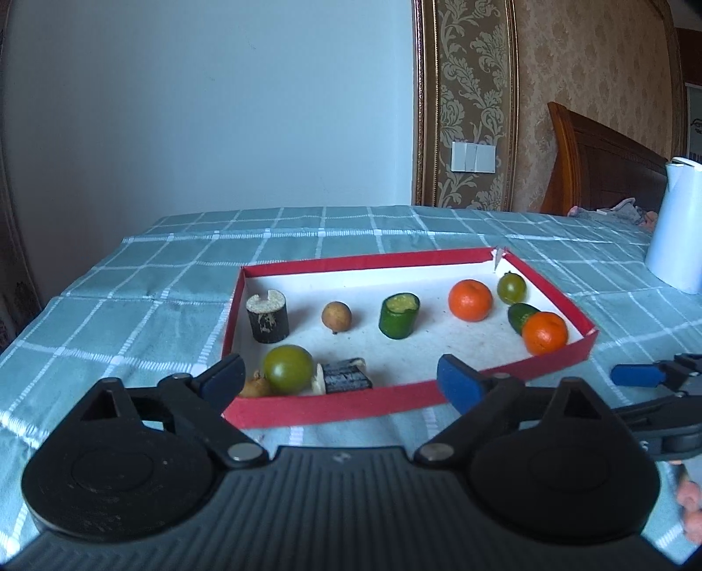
1. Checking: how far is pixel (x=137, y=247) from my camera right now? [centimeters] No need to be exact.
49 cm.
2. Tell me: pixel (x=444, y=343) or pixel (x=142, y=64), which is nearer the camera?
Pixel (x=444, y=343).
3. Along the viewing direction, how far away is pixel (x=517, y=244)? [centimeters] No need to be exact.
50 cm.
4. How far is it from pixel (x=517, y=244) over to pixel (x=137, y=247)? [centimeters] No need to be exact.
66 cm.
